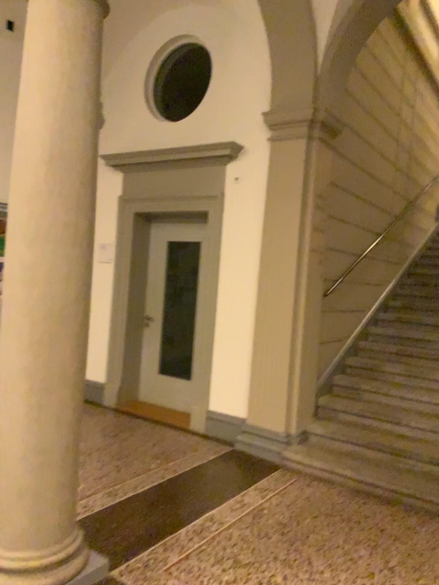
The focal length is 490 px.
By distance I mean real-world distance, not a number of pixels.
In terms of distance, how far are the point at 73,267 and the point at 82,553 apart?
1.36 meters

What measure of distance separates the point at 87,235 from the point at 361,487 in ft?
8.84

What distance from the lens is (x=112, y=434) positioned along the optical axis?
4.44m

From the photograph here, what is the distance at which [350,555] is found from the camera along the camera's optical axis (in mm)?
2684

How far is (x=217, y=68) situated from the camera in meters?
4.70

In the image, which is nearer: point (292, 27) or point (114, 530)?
point (114, 530)

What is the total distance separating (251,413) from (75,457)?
7.95 feet

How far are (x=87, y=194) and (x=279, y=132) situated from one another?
8.09 ft

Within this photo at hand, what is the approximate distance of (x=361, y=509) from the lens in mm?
3242

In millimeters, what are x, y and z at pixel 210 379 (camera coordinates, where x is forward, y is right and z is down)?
(4715, -80, 903)

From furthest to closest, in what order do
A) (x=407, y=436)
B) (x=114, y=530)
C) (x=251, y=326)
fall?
(x=251, y=326), (x=407, y=436), (x=114, y=530)

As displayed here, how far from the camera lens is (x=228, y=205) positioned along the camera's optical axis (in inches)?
182

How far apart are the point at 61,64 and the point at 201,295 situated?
118 inches

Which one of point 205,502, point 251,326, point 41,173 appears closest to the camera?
point 41,173

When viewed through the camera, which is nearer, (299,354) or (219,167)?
(299,354)

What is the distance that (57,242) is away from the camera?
7.13 feet

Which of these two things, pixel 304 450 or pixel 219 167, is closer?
pixel 304 450

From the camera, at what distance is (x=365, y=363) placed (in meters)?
4.97

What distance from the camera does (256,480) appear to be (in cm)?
359

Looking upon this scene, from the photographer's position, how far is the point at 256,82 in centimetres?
450

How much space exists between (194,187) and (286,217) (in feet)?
3.75

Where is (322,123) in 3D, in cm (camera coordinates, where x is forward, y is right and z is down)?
(414, 88, -138)

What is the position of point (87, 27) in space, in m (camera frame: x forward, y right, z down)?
(2.19, -0.59, -1.17)
